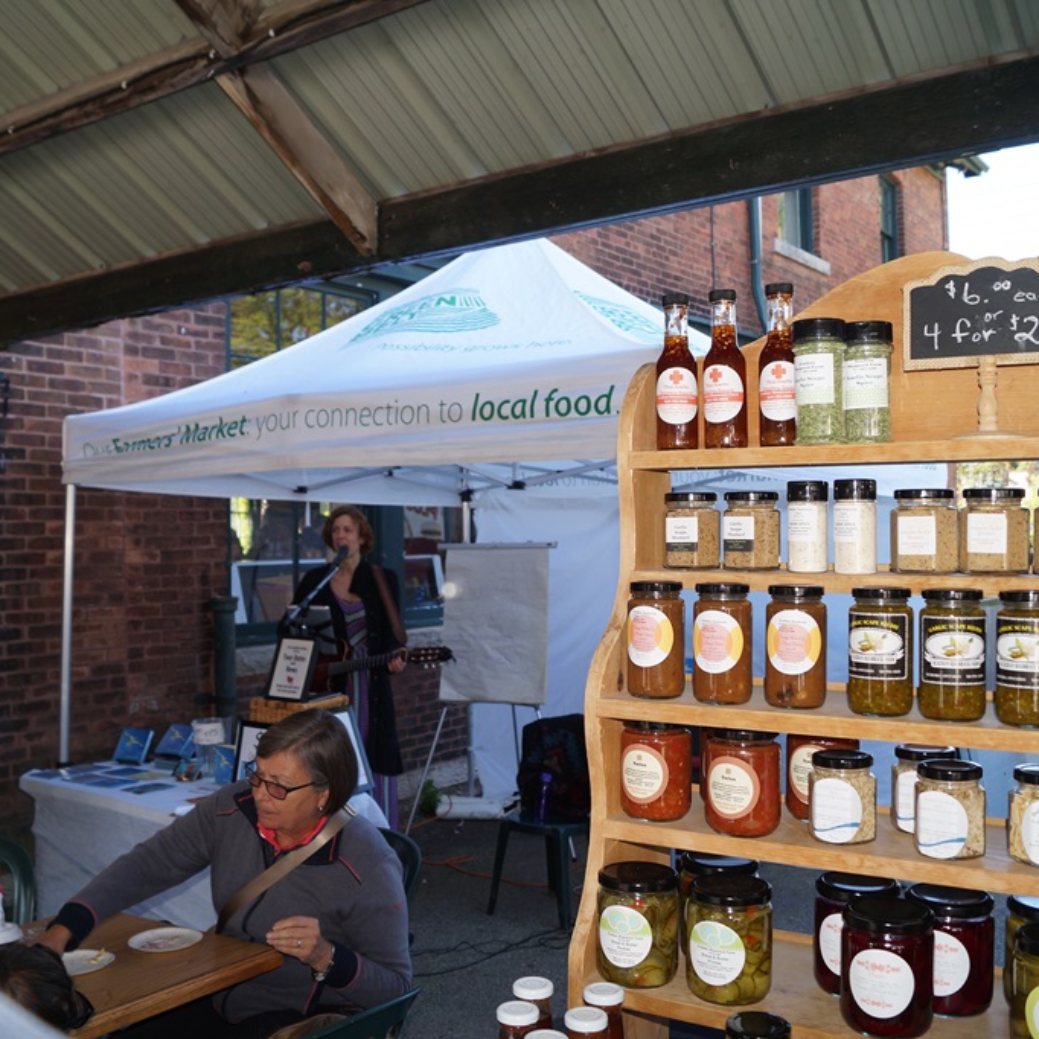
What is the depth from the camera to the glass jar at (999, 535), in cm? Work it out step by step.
Edges: (995, 487), (995, 574)
Physical size parallel to the image plane ≈ 8.8 cm
Size in the image = 574 − 487 = 87 px
Focal length ≈ 1170 px
Distance from the camera = focal length × physical size / size in the image = 1170 × 8.8 / 87 = 118.3 cm
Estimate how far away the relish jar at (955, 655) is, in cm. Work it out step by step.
Edges: (954, 588), (950, 721)
Physical size parallel to the image plane ≈ 12.4 cm
Size in the image = √((954 − 950)² + (721 − 588)²) = 133 px
Distance from the camera = focal length × physical size / size in the image = 1170 × 12.4 / 133 = 109.1 cm
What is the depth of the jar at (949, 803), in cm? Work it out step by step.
Edges: (949, 758), (949, 860)
Physical size parallel to the image plane ≈ 9.6 cm
Size in the image = 860 − 758 = 102 px
Distance from the camera = focal length × physical size / size in the image = 1170 × 9.6 / 102 = 110.1 cm
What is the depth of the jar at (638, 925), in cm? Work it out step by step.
Edges: (639, 860), (636, 988)
Physical size parallel to the image plane ≈ 13.4 cm
Size in the image = √((639 − 636)² + (988 − 860)²) = 128 px
Distance from the camera = focal length × physical size / size in the image = 1170 × 13.4 / 128 = 122.5 cm
